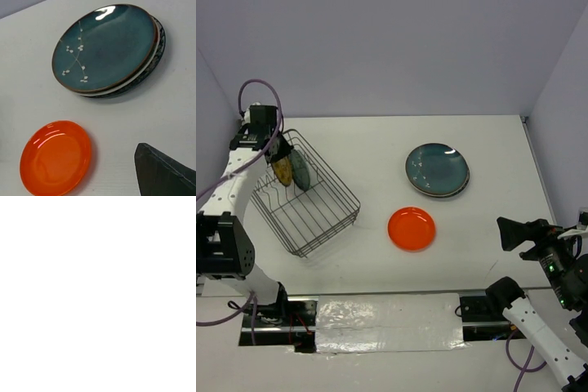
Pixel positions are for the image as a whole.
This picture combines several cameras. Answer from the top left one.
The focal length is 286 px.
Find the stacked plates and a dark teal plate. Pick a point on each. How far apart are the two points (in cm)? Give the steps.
Stacked plates: pixel (139, 78), depth: about 50.8 cm
Dark teal plate: pixel (104, 47), depth: about 58.2 cm
Difference in the image plane: about 8.9 cm
Depth difference = 58.2 - 50.8 = 7.4 cm
Distance = sqrt(difference in the image plane^2 + depth difference^2) = sqrt(8.9^2 + 7.4^2) = 11.6 cm
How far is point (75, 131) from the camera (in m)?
0.53
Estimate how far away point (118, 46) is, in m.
0.56
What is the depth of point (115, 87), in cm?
50.9
